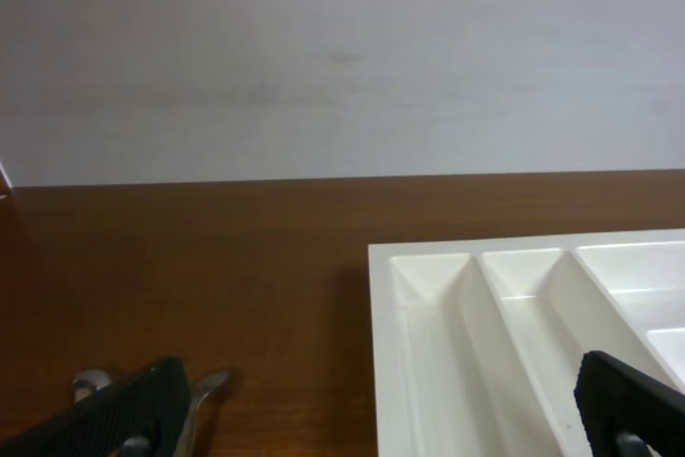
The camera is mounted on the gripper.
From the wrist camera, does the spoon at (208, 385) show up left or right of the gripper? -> Left
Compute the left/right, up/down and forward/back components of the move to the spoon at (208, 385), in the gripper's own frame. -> Left by 12.6cm, down by 15.5cm and forward by 14.2cm
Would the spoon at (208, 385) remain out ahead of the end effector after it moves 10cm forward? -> Yes
